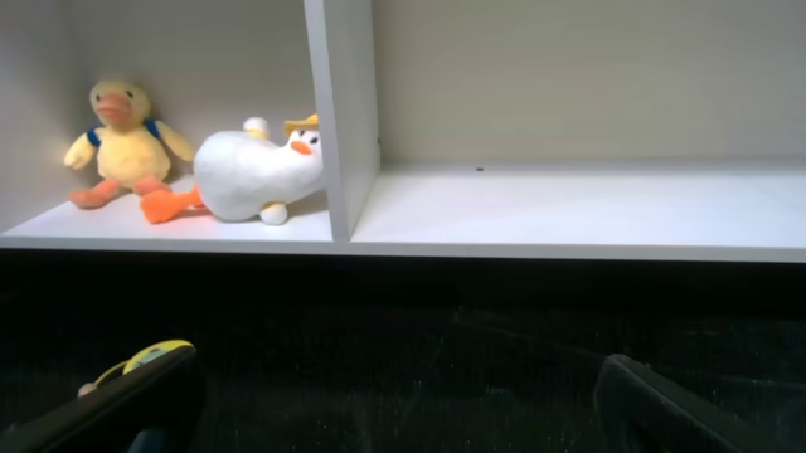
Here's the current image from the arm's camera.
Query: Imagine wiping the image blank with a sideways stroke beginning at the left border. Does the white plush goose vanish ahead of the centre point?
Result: Yes.
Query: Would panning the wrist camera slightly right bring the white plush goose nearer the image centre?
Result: No.
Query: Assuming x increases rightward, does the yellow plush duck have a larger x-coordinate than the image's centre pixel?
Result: No.
